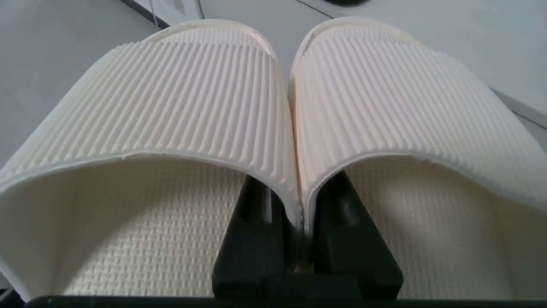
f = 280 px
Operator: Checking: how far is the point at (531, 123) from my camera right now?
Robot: 26.8 centimetres.
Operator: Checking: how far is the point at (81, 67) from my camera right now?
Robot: 128.6 centimetres.
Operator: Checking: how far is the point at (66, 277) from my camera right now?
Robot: 11.3 centimetres.
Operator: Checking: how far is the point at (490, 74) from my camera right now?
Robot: 29.6 centimetres.
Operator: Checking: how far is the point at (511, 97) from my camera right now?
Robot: 28.1 centimetres.
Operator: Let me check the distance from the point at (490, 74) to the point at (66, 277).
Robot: 39.0 centimetres.
